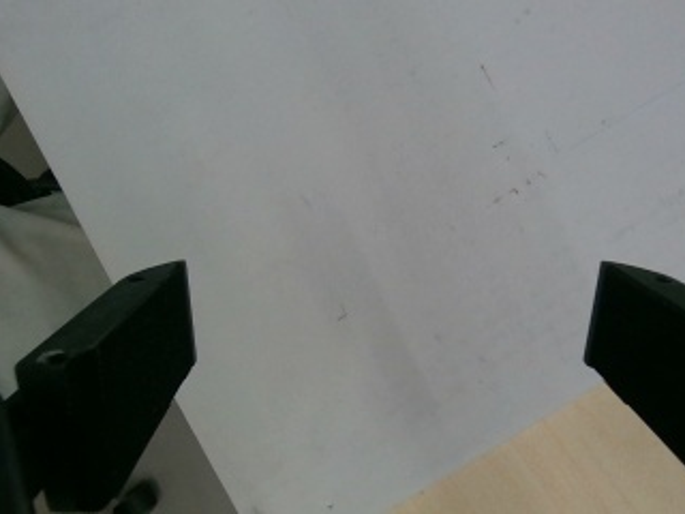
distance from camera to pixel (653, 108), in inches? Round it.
The depth is 10 inches.
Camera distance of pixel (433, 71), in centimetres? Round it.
About 26 centimetres.
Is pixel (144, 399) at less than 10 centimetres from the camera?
Yep.
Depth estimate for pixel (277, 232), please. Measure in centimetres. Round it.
Somewhere near 25 centimetres.
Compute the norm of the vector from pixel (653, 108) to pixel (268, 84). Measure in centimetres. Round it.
Close to 22 centimetres.
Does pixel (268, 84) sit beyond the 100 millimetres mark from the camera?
Yep.
